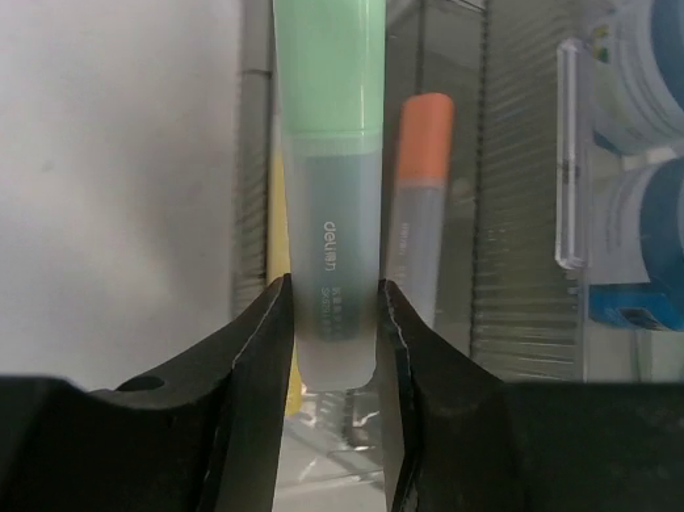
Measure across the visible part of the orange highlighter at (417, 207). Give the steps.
Real size ≈ 2.3 cm
Opposite edges: (393, 205), (444, 210)
Apparent size = √((444 − 393)² + (210 − 205)²) = 51 px
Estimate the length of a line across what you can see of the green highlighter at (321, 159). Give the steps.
Real size ≈ 2.5 cm
Opposite edges: (283, 162), (380, 157)
Apparent size = √((380 − 283)² + (162 − 157)²) = 97 px
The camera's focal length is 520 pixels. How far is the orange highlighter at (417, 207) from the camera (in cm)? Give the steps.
Distance from the camera = focal length × real size / apparent size = 520 × 2.3 / 51 = 23.5 cm
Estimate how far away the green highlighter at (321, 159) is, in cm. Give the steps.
Distance from the camera = focal length × real size / apparent size = 520 × 2.5 / 97 = 13.4 cm
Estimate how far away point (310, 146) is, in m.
0.12
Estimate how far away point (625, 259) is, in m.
0.17
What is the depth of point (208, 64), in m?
0.27
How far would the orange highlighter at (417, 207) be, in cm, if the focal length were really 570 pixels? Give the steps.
Distance from the camera = focal length × real size / apparent size = 570 × 2.3 / 51 = 25.7 cm
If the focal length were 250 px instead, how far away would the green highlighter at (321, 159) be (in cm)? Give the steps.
Distance from the camera = focal length × real size / apparent size = 250 × 2.5 / 97 = 6.4 cm
